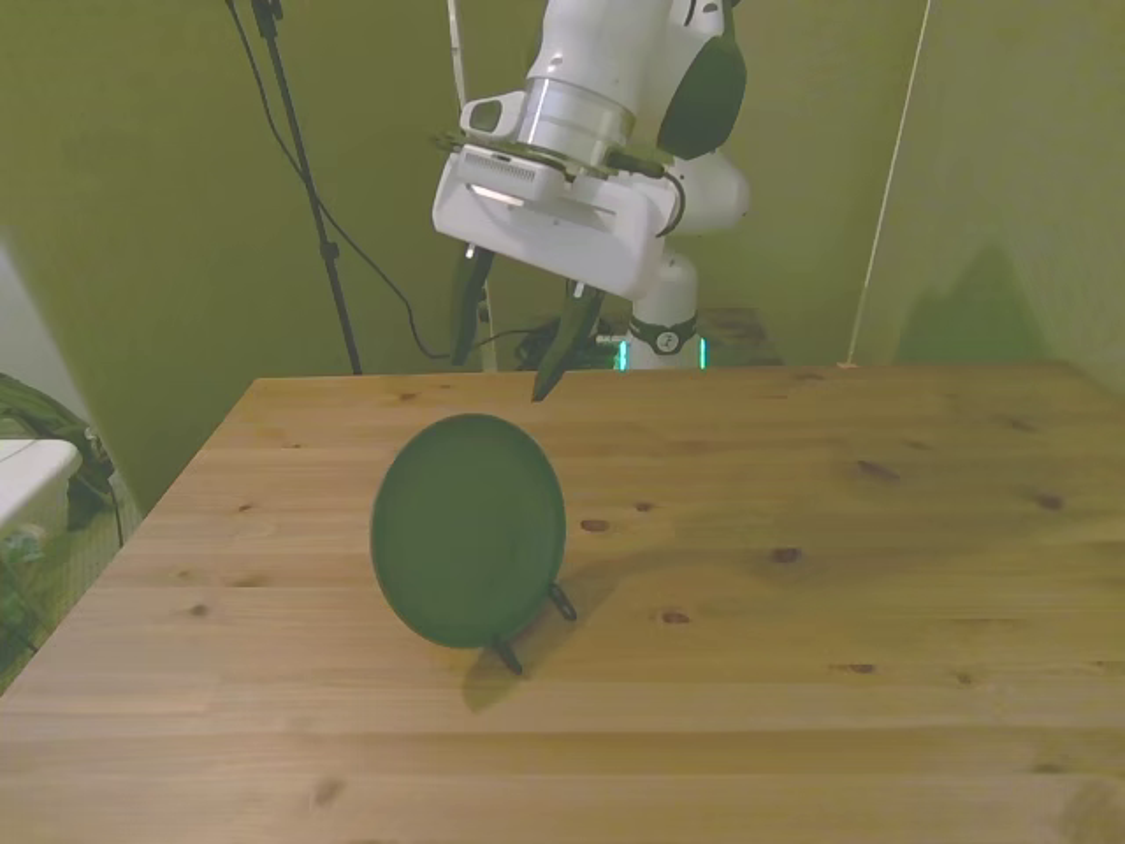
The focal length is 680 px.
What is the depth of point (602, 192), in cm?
49.4
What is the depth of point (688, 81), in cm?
55.2
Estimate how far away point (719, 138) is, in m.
0.584
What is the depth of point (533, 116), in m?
0.492
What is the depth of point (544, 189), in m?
0.522
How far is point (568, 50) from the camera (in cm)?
47.9
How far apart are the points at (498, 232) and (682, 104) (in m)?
0.187
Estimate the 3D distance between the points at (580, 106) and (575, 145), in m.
0.026
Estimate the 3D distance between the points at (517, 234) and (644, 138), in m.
0.159
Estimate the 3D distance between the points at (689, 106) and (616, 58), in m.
0.105
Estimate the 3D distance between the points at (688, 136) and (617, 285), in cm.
17.6
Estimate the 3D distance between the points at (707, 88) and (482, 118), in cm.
18.4
